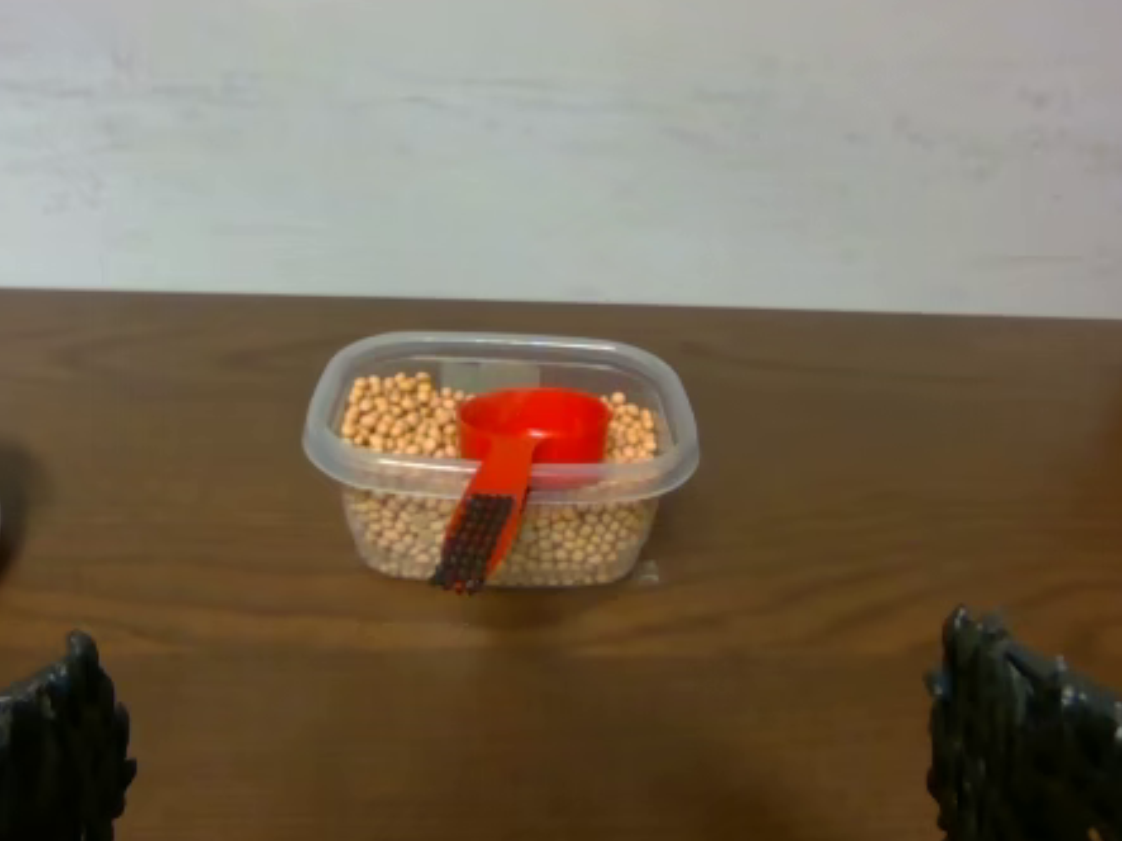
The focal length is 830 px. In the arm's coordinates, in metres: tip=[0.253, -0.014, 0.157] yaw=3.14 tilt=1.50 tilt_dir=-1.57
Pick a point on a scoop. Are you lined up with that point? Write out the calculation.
Scoop: at (525, 447)
Spot straight below the gripper: below the picture
Gap right in the picture ≈ 0.008 m
Gap up in the picture ≈ 0.204 m
Picture right, in the arm's axes = (cos(yaw), sin(yaw)) = (cos(3.14), sin(3.14)) = (-1.000, 0.002)
Picture up, in the arm's axes = (-sin(yaw), cos(yaw)) = (-0.002, -1.000)
Move = gap right × picture right + gap up × picture up = 0.008 × (-1.000, 0.002) + 0.204 × (-0.002, -1.000) = (-0.008, -0.204) m
Goal = tip + move = (0.253, -0.014) + (-0.008, -0.204) = (0.245, -0.218) m
Length of the move = √((-0.008)² + (-0.204)²) = 0.204 m
Lined up (within 0.02 m)? 0.204 ≥ 0.02, so no
